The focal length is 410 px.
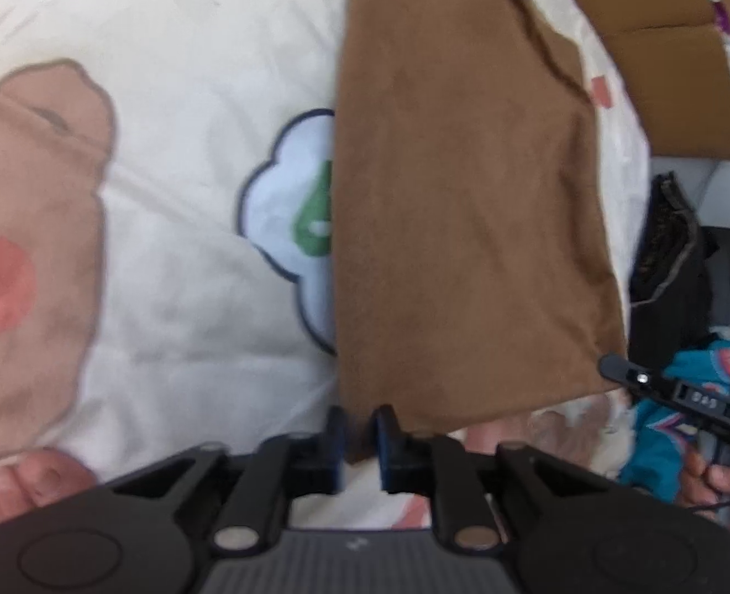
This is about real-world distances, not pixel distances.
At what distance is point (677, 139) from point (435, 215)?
1.764ft

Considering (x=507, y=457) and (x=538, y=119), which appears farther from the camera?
(x=538, y=119)

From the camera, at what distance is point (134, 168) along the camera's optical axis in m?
0.121

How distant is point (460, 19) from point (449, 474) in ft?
0.823

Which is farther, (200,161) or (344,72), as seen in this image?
(344,72)

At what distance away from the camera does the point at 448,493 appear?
0.068m

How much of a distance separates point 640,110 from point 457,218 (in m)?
0.495

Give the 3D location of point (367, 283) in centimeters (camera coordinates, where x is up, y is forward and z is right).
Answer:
(0.6, 17.1, 0.1)

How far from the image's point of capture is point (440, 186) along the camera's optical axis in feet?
0.663

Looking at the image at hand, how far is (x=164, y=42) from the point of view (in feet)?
0.396

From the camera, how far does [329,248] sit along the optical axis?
6.79 inches

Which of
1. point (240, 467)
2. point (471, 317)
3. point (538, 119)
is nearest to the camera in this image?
point (240, 467)

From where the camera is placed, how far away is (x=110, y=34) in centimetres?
10.6

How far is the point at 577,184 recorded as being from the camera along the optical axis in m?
0.288

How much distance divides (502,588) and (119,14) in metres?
0.197

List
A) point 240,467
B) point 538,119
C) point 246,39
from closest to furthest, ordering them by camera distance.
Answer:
1. point 240,467
2. point 246,39
3. point 538,119

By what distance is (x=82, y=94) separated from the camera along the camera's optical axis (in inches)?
4.12

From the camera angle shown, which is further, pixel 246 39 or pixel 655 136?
pixel 655 136

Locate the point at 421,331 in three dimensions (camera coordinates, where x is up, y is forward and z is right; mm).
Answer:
(-17, 195, 27)

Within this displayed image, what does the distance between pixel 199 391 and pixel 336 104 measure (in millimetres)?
130

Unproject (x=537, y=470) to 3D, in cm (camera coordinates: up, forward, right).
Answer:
(-3.8, 7.9, 3.8)

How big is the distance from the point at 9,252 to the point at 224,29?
0.387 ft

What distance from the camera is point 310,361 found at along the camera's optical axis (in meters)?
0.168
